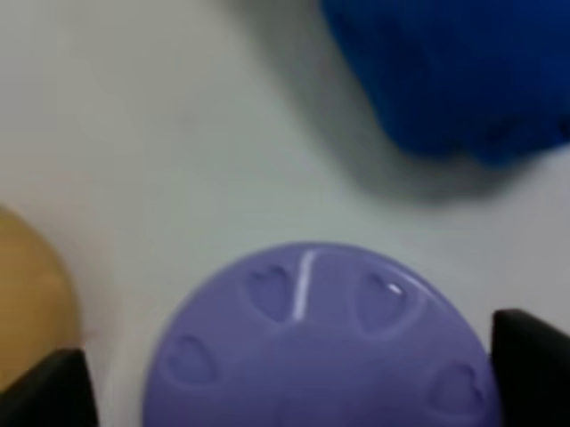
The range from the camera to the point at <72, 309> is 0.158 metres.
The point at <412, 173> is at a depth of 0.155 metres.
The point at <482, 286> is at a depth of 0.150 metres.
The scene depth at the point at <363, 138> is 0.157 metres.
